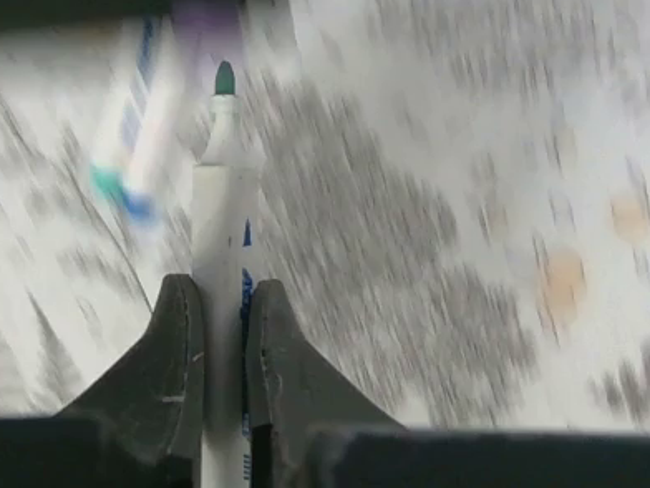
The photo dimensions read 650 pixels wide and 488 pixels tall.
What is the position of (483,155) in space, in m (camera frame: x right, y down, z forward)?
(0.046, -0.027, 0.220)

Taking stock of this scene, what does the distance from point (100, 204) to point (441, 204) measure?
0.372 feet

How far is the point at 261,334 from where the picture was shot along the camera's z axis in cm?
10.9

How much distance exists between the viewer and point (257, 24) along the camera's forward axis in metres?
0.23

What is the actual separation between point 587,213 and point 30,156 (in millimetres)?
183

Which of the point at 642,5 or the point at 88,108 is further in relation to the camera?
the point at 88,108

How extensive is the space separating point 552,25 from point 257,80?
9.0 cm

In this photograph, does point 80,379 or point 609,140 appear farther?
point 80,379

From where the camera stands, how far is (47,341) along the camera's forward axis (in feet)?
0.80

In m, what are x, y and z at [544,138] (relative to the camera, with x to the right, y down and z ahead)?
(0.063, -0.031, 0.218)

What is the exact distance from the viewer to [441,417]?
225 millimetres

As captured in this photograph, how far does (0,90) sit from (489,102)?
0.17 metres

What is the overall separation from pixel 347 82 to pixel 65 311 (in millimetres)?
124

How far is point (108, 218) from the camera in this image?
0.24 meters

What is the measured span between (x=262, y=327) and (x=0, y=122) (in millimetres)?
180

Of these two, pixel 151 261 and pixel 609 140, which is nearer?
pixel 609 140

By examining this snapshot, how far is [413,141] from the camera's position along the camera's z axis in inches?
8.79

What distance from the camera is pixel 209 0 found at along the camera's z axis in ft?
0.39

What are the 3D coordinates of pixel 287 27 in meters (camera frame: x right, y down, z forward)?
(-0.012, -0.070, 0.228)

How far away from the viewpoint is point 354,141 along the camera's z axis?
22.6 cm

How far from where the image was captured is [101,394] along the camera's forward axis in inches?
3.35
